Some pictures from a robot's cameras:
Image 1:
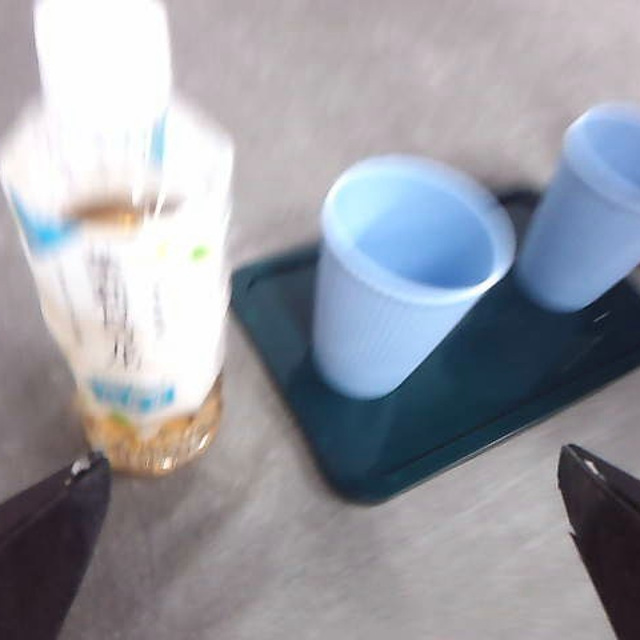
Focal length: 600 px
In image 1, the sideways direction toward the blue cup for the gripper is right.
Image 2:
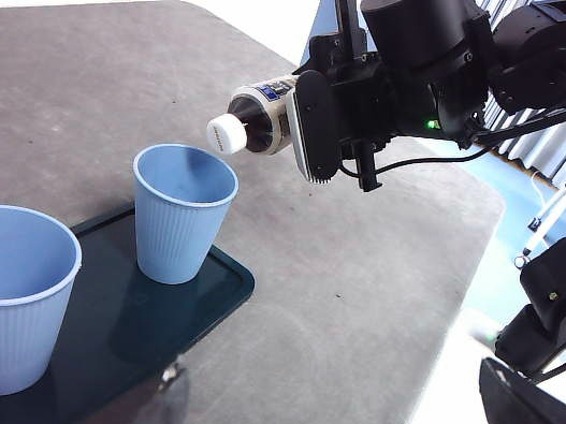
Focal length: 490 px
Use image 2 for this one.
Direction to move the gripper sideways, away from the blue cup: right.
